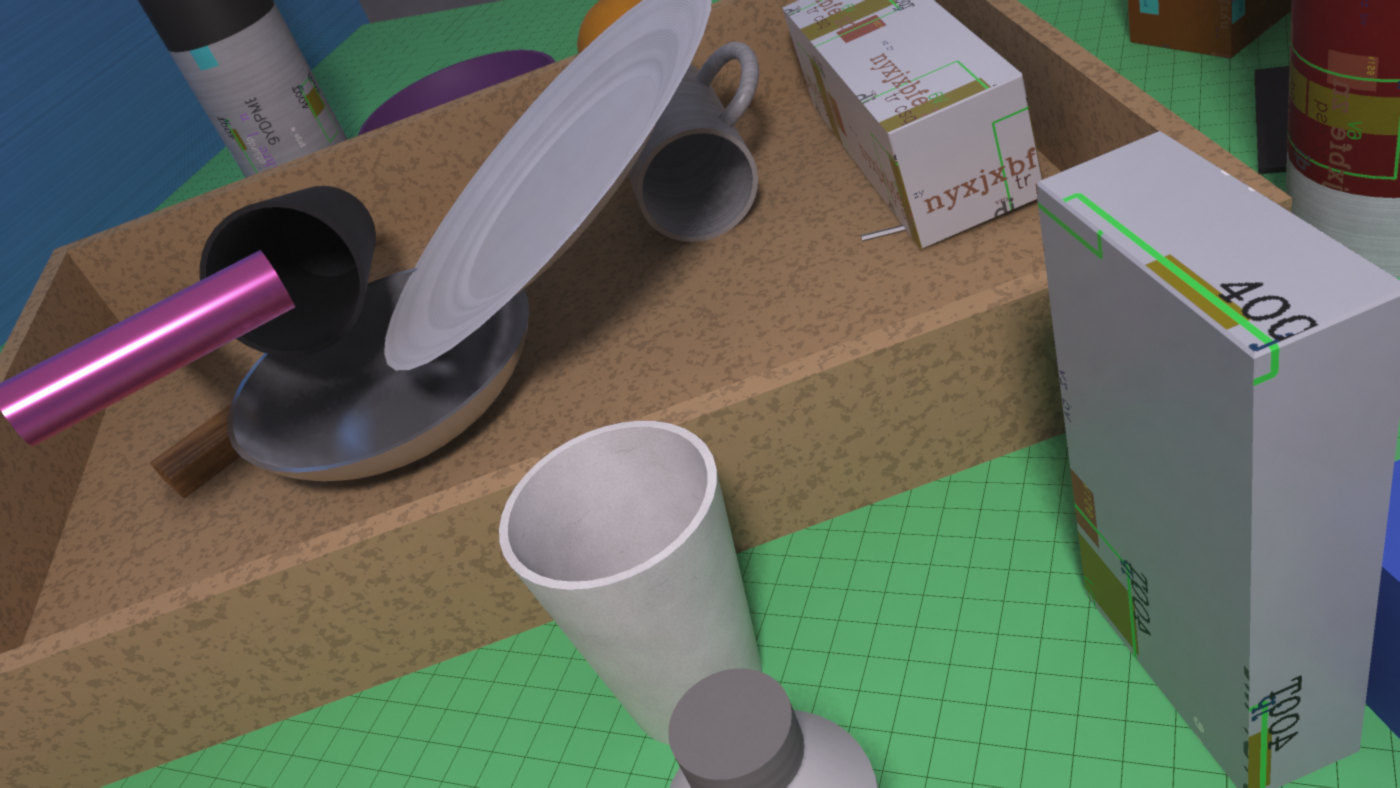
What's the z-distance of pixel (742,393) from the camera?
435 millimetres
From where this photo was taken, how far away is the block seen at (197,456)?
619 millimetres
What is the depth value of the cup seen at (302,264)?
684 millimetres
